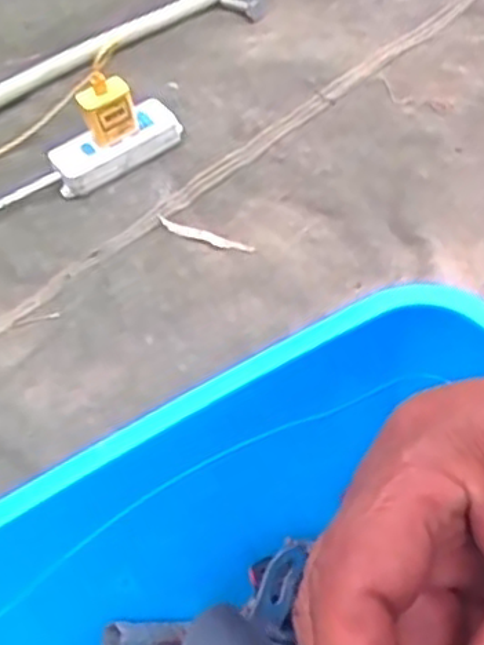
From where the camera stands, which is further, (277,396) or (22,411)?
(22,411)

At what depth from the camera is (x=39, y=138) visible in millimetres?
966

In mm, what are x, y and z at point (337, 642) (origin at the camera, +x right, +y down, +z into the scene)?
(20, 70, 164)

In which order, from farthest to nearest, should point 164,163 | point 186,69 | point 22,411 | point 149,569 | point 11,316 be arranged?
point 186,69, point 164,163, point 11,316, point 22,411, point 149,569

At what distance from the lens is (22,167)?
95.9 cm

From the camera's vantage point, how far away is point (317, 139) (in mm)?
896

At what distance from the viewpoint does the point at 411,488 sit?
175 mm

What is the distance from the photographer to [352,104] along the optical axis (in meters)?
0.928

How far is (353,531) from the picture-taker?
0.172m

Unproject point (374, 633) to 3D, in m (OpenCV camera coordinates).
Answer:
(0.028, 0.067, 0.163)

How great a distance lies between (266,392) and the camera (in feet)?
1.440

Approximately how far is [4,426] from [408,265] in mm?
389

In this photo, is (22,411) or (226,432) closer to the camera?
(226,432)

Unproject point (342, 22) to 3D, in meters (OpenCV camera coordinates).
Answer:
(0.128, -0.360, 1.044)

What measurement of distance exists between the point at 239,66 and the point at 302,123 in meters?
0.141

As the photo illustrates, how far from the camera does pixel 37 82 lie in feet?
3.309

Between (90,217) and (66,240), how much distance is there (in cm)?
4.1

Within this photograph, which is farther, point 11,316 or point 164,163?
point 164,163

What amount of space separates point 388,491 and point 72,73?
0.933m

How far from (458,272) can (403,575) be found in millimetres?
605

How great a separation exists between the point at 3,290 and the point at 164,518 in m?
0.401

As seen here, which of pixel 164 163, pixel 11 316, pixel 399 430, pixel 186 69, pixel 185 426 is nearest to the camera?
pixel 399 430

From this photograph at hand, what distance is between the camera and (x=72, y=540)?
42.2cm
